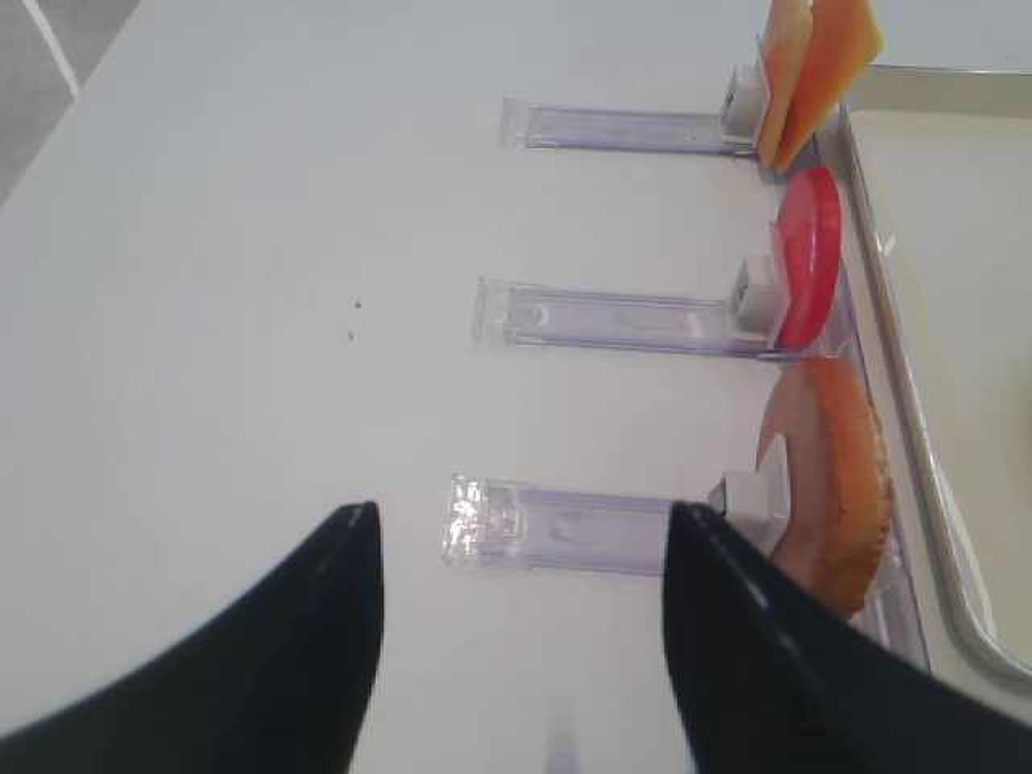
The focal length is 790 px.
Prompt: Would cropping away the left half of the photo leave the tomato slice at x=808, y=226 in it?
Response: yes

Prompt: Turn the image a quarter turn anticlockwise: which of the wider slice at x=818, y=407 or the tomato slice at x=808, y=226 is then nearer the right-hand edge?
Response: the wider slice

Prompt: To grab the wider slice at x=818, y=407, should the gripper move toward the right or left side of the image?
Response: right

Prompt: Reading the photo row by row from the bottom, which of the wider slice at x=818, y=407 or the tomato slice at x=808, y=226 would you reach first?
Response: the wider slice

